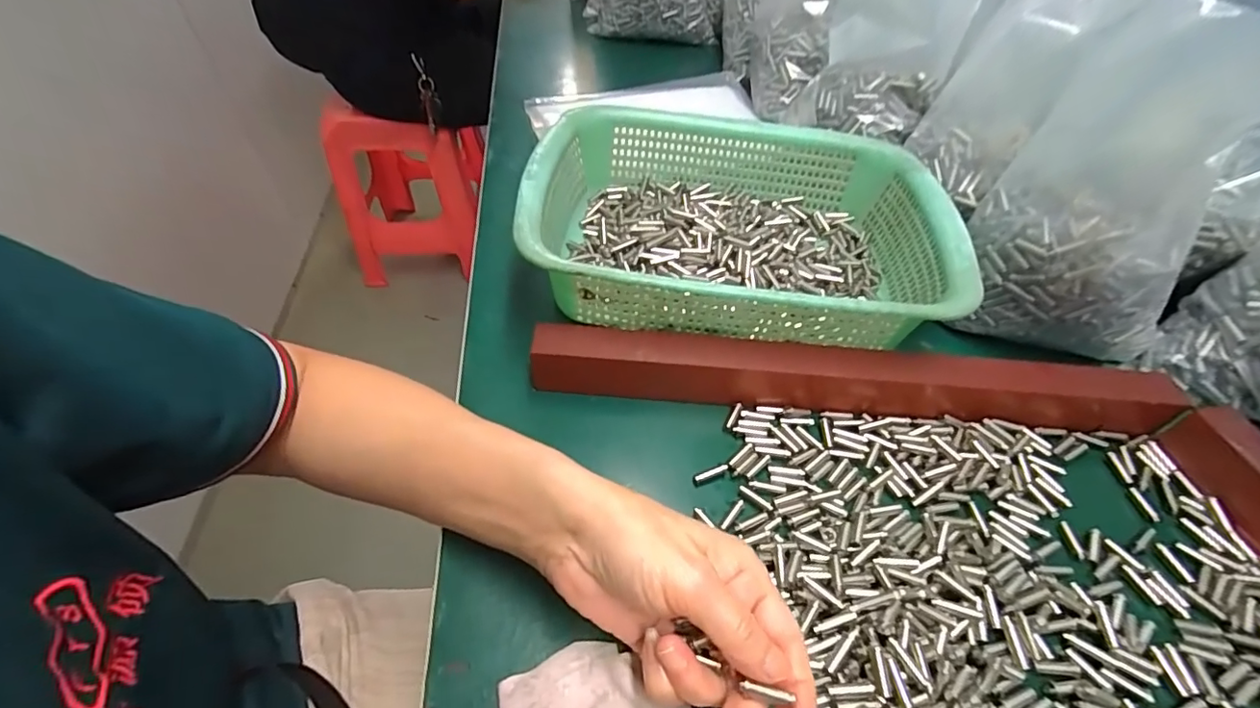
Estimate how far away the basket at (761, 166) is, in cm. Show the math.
Edges: (515, 210), (977, 258)
True size ≈ 35.1 cm
Size in the image = √((977 - 515)² + (258 - 210)²) = 464 px
Focal length ≈ 540 px
Depth = focal length × true size / size in the image = 540 × 35.1 / 464 = 40.8 cm
